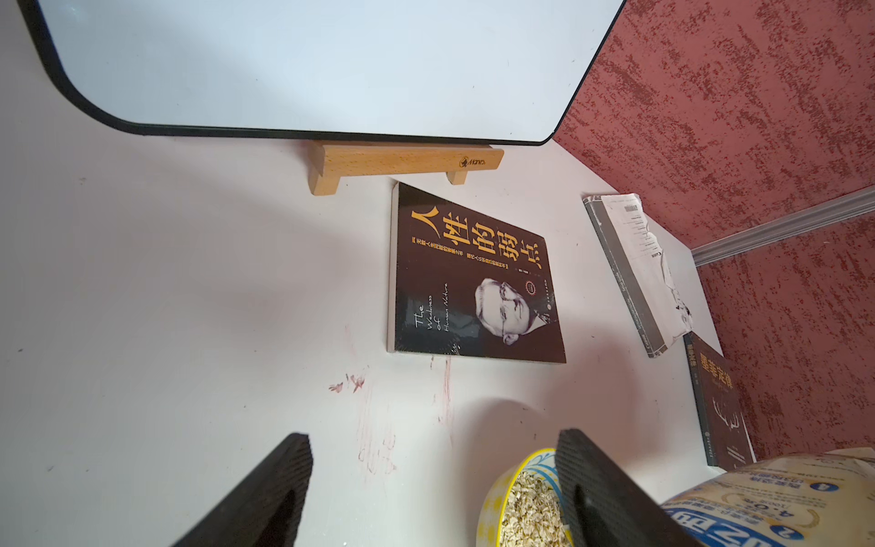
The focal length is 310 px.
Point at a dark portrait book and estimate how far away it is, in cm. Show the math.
Position in the image: (472, 301)
Edges: (473, 356), (483, 215)
Size in the image = √((483 − 473)² + (356 − 215)²) = 141 px
Actual size ≈ 14.4 cm
Distance = focal length × actual size / size in the image = 310 × 14.4 / 141 = 31.7 cm
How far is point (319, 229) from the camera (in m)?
0.242
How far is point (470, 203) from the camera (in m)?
0.356
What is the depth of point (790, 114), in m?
0.475
